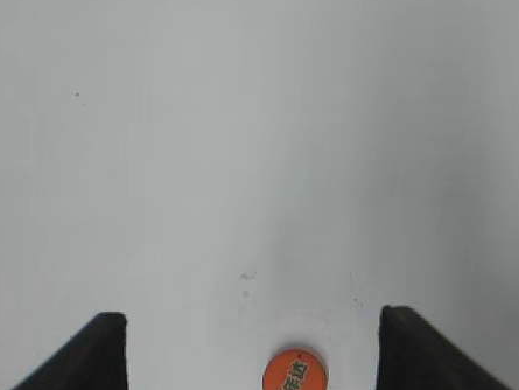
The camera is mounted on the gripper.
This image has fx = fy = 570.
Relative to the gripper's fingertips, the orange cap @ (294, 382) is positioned 0.8 in to the right, 3.9 in down and 4.4 in forward.
